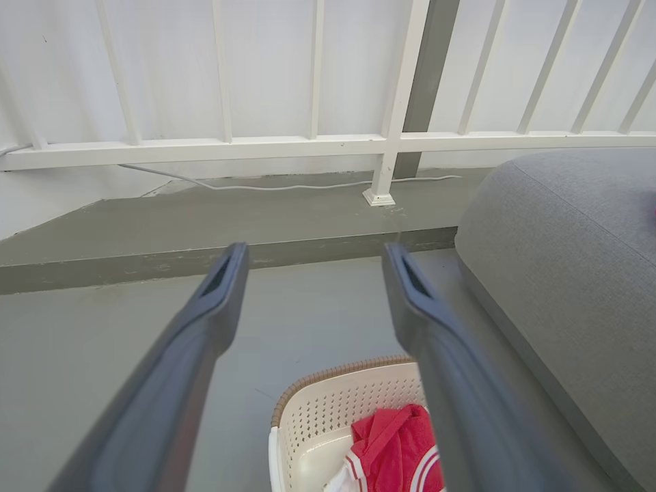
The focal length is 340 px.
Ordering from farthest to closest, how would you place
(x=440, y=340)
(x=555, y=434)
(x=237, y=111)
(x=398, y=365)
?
(x=237, y=111) → (x=555, y=434) → (x=398, y=365) → (x=440, y=340)

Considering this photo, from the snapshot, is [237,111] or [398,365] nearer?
[398,365]

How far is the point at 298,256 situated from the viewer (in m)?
0.784

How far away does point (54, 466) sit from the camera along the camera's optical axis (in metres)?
0.435

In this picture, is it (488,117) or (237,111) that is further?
(488,117)

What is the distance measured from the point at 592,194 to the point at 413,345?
1.849 feet

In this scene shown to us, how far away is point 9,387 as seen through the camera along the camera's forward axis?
50.4 cm

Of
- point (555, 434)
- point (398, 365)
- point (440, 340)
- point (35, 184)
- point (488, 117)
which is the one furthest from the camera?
point (488, 117)

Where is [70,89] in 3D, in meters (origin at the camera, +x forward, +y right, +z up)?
(0.650, -0.554, 0.338)

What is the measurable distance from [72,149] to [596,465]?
1081 millimetres

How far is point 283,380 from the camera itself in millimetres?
583

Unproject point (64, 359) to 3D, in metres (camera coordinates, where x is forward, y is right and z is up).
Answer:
(0.556, -0.471, -0.206)

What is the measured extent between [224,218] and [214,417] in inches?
17.61

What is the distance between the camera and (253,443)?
1.647ft

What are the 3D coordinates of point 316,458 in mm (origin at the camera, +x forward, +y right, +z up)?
(486, -18, -309)

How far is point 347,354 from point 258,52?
76.4 cm

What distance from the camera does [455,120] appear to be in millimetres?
1085

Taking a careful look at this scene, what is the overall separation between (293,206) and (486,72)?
552 millimetres

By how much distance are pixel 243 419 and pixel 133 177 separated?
664mm

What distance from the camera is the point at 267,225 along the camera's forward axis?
0.793m

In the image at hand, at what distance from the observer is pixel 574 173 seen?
542 millimetres

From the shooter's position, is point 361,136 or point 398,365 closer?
point 398,365

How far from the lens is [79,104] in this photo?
2.231ft
